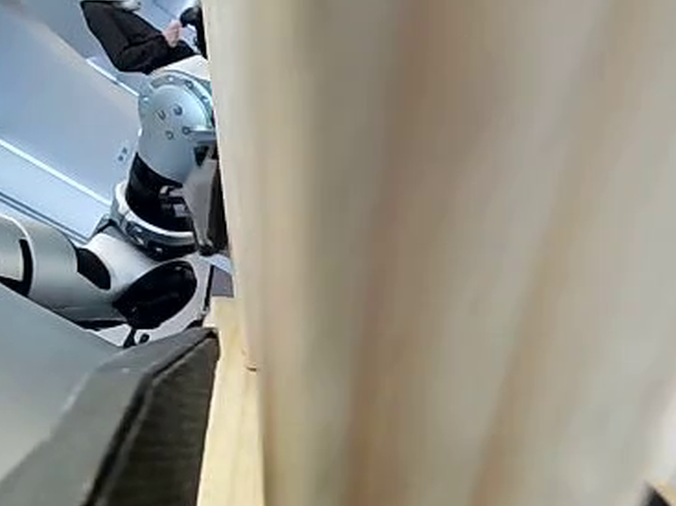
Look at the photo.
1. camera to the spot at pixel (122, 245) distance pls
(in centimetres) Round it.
43
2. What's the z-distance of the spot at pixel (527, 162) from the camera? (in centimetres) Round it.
5
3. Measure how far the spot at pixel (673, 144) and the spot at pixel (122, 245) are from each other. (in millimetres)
431
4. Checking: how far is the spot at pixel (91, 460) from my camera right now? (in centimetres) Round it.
6
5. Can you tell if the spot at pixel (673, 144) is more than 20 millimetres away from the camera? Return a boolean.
True
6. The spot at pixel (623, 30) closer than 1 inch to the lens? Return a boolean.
False
